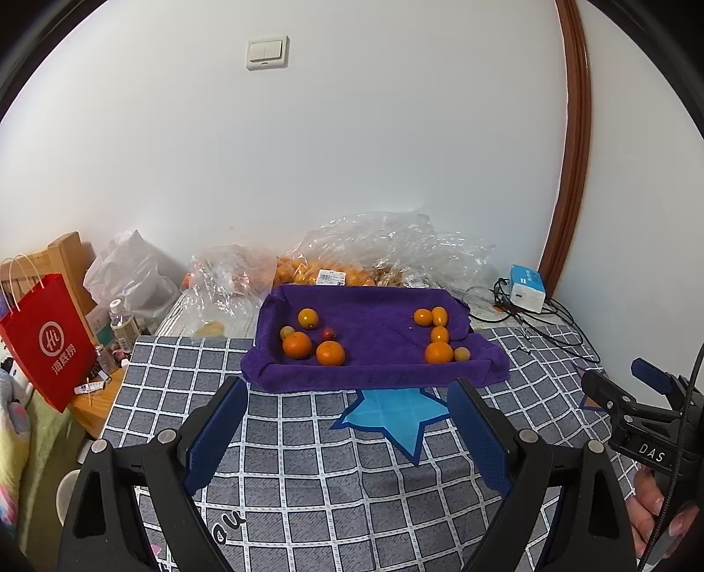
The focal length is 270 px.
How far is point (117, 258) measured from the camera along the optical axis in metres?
0.414

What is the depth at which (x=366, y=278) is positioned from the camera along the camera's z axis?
0.556 metres

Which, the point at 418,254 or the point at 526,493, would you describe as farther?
the point at 418,254

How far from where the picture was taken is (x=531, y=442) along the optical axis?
0.063 metres

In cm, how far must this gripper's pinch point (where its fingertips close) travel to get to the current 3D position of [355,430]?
19.7

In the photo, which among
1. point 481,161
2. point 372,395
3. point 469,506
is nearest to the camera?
point 469,506

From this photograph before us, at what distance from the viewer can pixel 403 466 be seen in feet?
0.832

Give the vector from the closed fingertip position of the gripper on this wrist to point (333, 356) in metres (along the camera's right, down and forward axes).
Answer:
(-0.019, 0.034, 0.230)

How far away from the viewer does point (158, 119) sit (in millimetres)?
406

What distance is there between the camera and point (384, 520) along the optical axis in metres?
0.200

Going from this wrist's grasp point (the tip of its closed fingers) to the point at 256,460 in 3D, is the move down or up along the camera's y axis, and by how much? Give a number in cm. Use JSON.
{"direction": "down", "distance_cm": 13.1}

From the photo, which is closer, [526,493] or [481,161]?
[526,493]

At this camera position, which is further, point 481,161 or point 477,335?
point 481,161

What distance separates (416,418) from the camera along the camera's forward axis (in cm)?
31.3

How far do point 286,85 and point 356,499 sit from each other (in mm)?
694

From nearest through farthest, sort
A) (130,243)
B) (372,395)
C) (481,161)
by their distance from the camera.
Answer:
(372,395) < (130,243) < (481,161)

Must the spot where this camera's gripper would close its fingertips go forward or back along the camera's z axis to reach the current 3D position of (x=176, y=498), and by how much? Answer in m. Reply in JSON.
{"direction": "back", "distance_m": 0.086}

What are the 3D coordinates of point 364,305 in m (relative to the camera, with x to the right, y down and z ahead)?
(0.031, -0.001, 0.502)

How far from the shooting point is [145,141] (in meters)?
0.429

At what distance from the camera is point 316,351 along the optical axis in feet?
1.294

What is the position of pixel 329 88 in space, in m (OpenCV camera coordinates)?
(-0.037, -0.451, 0.427)

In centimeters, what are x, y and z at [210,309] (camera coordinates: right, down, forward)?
(-23.9, 0.7, 43.0)

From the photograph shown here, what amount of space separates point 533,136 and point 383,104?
40.8 cm

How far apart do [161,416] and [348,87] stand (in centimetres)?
66.3

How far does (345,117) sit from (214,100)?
0.296m

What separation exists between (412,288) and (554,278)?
50.8cm

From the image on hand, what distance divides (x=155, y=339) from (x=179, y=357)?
0.059 metres
